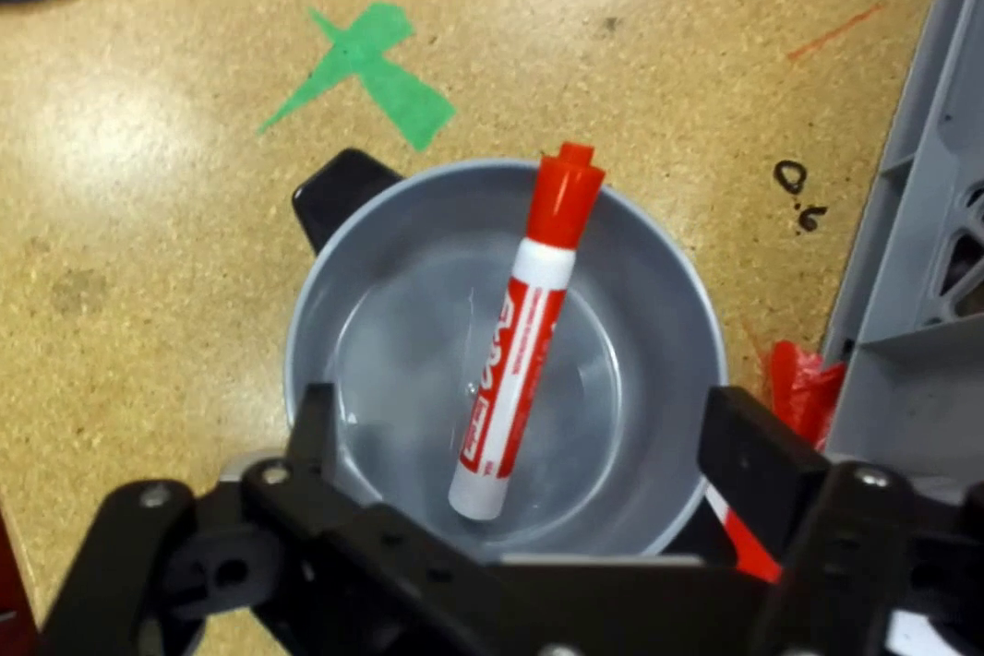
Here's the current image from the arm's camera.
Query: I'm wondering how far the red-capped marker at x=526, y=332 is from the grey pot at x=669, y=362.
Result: Straight-line distance, the grey pot to the red-capped marker: 0.06 m.
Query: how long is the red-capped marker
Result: At full length, the red-capped marker measures close to 0.12 m.
